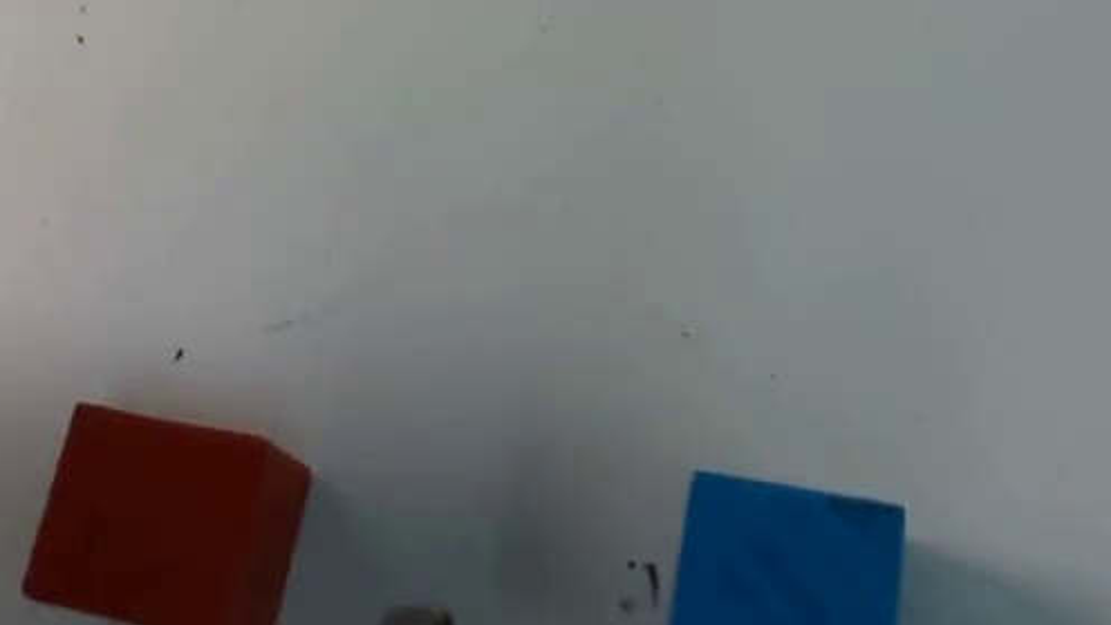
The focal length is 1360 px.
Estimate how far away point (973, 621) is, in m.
0.353
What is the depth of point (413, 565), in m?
0.371
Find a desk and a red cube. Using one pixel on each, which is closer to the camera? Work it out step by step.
Desk: pixel (502, 59), depth ≈ 41.1 cm
Red cube: pixel (169, 525), depth ≈ 32.9 cm
Comparison: 32.9 < 41.1
Closer to the camera: red cube
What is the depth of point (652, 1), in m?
0.412
